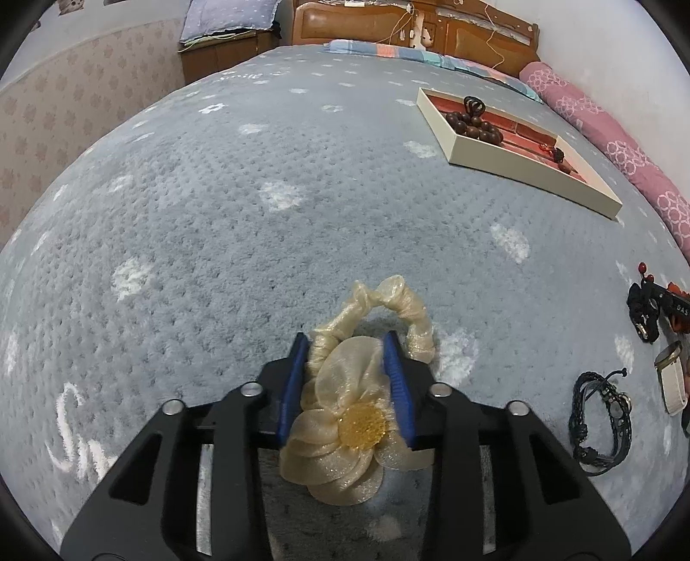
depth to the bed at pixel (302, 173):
21.7 centimetres
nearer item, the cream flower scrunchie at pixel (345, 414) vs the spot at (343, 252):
The cream flower scrunchie at pixel (345, 414)
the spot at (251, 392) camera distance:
7.1 centimetres
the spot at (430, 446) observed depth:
6.1 centimetres
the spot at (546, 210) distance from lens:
22.9 centimetres
